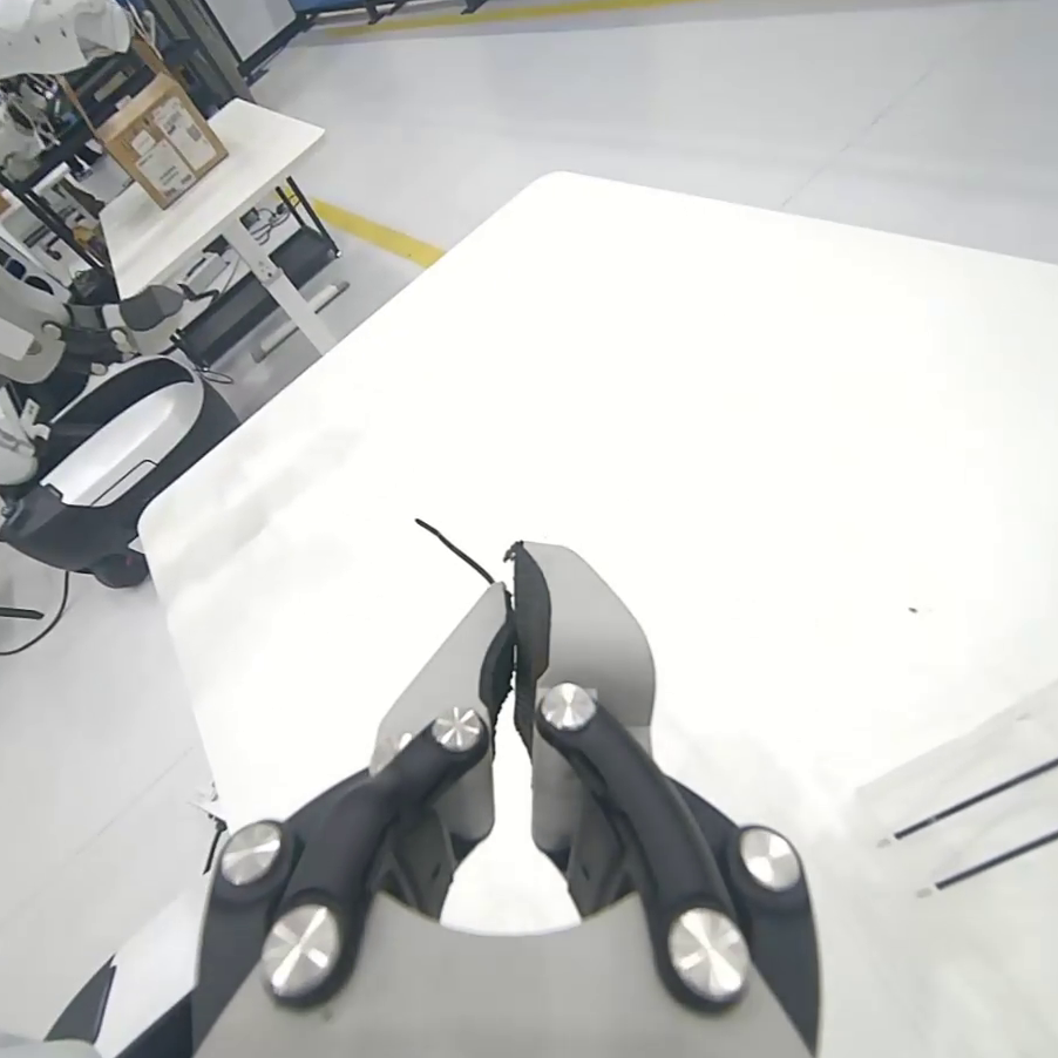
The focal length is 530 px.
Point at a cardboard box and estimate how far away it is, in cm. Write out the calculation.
Pixel: (156, 133)
Endpoints: (111, 155), (186, 95)
Apparent size = √((186 - 111)² + (155 - 95)²) = 96 px
Physical size ≈ 22.7 cm
Depth = focal length · physical size / apparent size = 530 · 22.7 / 96 = 125.3 cm
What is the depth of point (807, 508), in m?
0.288
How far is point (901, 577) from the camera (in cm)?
25.5
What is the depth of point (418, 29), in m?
2.974
